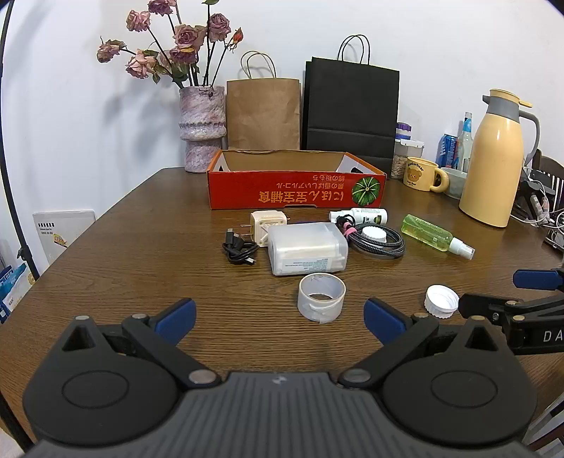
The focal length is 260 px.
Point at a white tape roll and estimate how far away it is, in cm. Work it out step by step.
Position in the image: (320, 310)
Opposite edges: (298, 292), (342, 302)
Size in the image = sqrt((342 - 298)**2 + (302 - 292)**2) = 45 px
True size ~ 4.2 cm
Distance = focal length * true size / size in the image = 260 * 4.2 / 45 = 24.3 cm
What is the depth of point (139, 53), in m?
0.440
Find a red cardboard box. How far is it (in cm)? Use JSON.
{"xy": [281, 178], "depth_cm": 44.3}
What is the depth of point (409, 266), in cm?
32.0
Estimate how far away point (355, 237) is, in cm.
34.9
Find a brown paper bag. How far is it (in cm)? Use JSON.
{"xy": [263, 107], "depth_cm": 66.4}
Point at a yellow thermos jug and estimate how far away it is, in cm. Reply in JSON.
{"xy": [496, 158], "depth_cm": 40.4}
